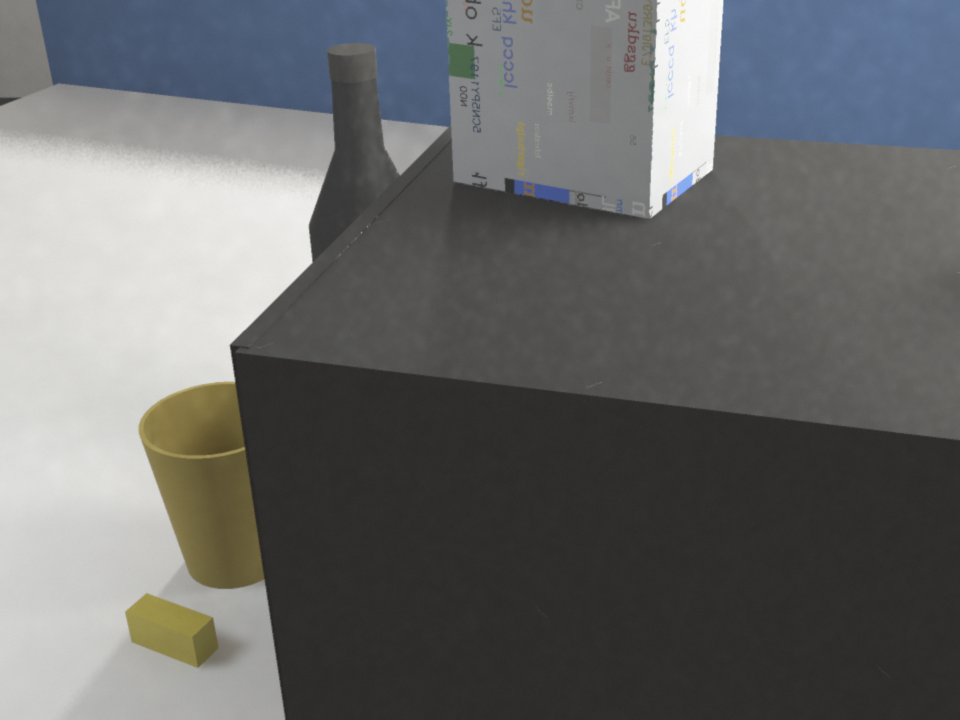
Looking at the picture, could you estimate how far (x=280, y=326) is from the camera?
16.26 inches

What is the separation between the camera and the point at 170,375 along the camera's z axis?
101.6cm

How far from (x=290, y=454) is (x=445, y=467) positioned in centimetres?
5.6

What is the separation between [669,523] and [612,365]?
0.052m

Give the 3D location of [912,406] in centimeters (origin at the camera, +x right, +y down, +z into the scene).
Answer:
(12.6, 1.4, 35.4)

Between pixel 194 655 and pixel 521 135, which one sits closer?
pixel 521 135

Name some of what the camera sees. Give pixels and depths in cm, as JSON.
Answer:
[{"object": "block", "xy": [172, 630], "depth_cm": 70.1}]

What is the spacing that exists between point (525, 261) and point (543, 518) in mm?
107

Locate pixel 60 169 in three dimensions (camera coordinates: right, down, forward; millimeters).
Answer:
(-513, -233, 1483)

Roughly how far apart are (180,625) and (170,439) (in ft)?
0.415

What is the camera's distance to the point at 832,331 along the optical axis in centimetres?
39.7

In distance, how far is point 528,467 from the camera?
385 mm

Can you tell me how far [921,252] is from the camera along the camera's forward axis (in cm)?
44.9

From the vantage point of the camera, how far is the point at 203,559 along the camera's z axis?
2.478 feet

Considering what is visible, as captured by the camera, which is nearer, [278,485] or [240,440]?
[278,485]

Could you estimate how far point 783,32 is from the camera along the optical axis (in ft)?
4.425

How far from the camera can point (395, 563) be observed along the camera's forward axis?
1.381 feet

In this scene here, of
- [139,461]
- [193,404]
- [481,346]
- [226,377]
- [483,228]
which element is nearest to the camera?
[481,346]
